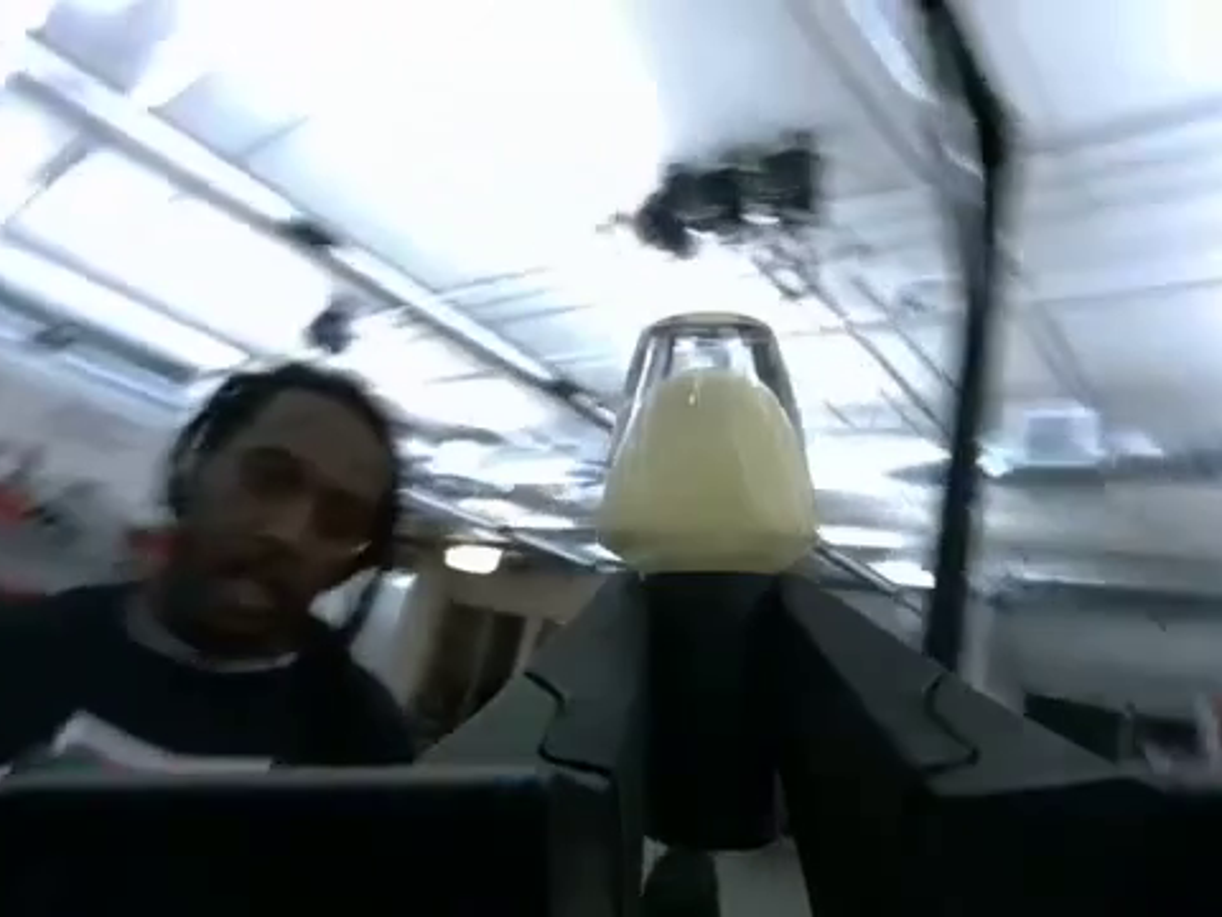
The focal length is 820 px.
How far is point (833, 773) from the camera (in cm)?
7.4
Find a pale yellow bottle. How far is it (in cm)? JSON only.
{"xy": [709, 487], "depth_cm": 9.1}
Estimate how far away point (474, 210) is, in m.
2.408
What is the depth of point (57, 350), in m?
3.063
